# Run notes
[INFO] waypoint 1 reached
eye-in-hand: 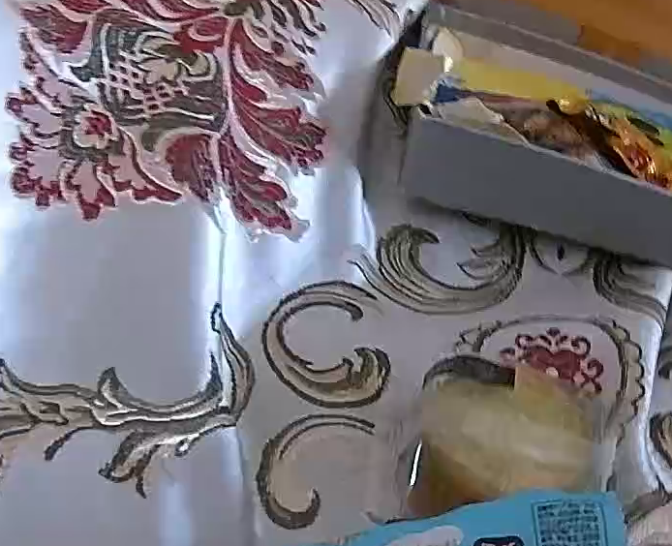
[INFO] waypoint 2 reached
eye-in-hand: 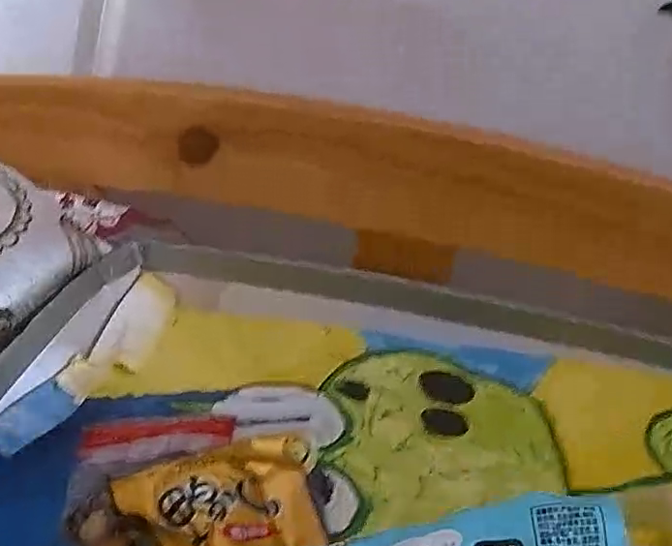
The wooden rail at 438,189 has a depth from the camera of 0.326 m.
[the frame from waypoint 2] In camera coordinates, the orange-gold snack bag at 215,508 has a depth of 0.200 m.
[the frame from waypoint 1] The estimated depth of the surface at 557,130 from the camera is 0.343 m.
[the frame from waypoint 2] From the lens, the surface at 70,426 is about 0.261 m away.
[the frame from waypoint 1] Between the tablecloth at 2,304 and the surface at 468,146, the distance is 0.183 m.
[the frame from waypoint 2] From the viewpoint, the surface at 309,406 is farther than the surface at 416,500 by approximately 0.044 m.
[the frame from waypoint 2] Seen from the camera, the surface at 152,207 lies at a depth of 0.354 m.
